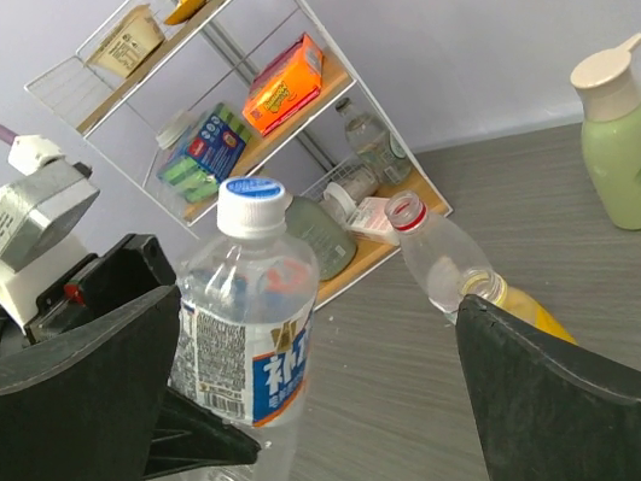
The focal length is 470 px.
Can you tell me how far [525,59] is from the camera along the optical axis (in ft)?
2.110

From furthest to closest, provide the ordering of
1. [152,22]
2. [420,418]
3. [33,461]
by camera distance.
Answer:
[152,22] > [420,418] > [33,461]

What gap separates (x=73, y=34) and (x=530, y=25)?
67.0cm

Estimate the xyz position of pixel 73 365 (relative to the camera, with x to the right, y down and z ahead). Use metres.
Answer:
(-0.046, 0.023, 0.088)

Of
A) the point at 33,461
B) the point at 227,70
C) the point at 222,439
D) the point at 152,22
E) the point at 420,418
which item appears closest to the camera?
the point at 33,461

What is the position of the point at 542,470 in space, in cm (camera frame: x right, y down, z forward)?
(4.2, 4.4, 8.9)

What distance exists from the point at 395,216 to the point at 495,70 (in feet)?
1.404

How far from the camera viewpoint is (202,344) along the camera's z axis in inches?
8.45

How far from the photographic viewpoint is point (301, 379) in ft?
0.782

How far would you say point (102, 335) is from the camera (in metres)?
0.103

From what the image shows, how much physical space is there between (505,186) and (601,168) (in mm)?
209

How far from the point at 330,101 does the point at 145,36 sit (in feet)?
0.813

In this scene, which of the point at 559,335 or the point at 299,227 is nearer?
the point at 559,335

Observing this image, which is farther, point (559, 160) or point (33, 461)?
point (559, 160)

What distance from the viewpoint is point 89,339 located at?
0.100 metres

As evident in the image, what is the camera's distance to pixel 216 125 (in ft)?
2.077

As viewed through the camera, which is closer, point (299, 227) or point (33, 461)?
point (33, 461)

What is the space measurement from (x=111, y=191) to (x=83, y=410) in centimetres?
76.0

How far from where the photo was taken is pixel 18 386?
0.074 metres

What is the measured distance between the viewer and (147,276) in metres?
0.274

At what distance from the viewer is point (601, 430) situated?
0.070 m

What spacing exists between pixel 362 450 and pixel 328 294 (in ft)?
0.856

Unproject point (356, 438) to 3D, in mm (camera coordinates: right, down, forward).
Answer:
(42, 228, 539)
